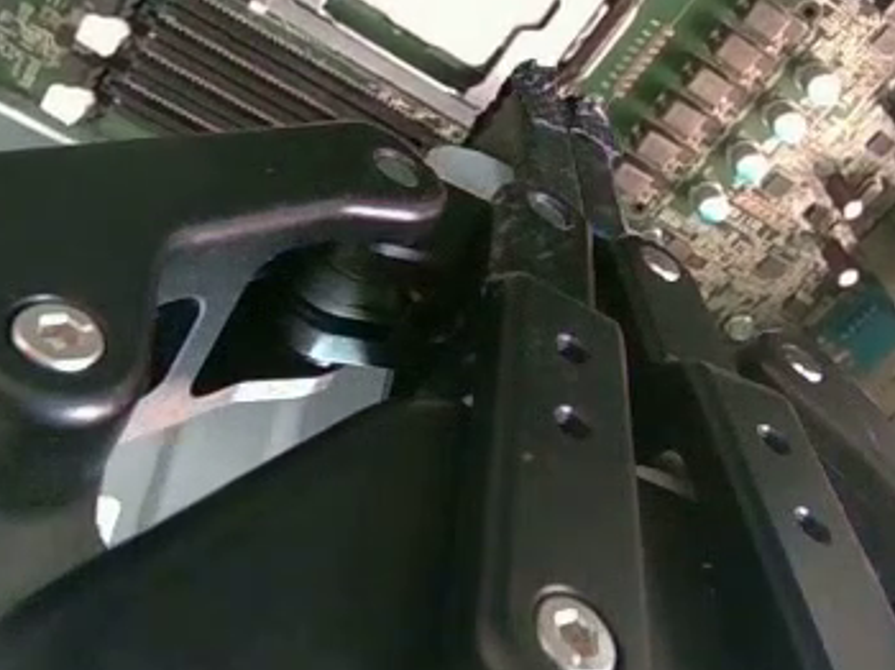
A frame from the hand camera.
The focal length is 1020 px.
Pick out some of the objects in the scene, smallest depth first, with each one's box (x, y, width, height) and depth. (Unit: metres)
- black RAM slot: [102, 77, 156, 59]; 0.248 m
- black RAM slot: [107, 56, 167, 74]; 0.249 m
- black RAM slot: [138, 36, 194, 89]; 0.250 m

